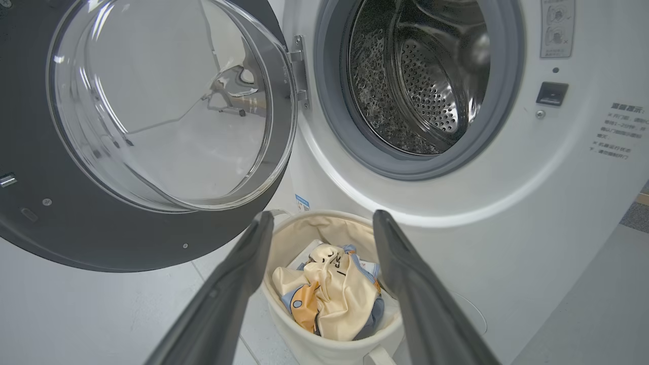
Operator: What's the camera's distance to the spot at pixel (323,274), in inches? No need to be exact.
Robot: 15
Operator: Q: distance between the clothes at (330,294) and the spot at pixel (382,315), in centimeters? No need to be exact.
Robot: 10
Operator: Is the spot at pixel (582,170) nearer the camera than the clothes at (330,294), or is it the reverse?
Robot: spot at pixel (582,170)
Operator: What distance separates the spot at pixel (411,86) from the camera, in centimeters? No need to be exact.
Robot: 69
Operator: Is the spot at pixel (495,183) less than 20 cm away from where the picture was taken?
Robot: no
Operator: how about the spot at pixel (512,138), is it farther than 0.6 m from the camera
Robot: no
